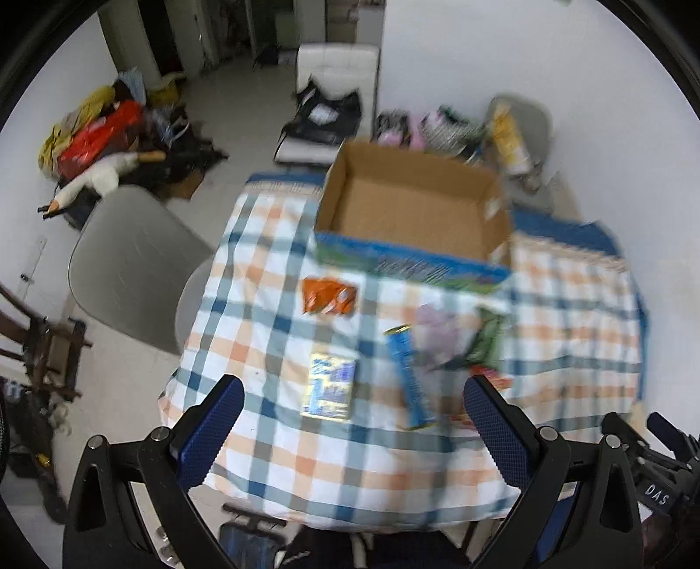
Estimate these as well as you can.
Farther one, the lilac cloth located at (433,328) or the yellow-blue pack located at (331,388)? lilac cloth
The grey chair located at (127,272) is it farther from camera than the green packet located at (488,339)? yep
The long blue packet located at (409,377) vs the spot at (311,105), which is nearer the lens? long blue packet located at (409,377)
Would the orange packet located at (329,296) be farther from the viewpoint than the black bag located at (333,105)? nope
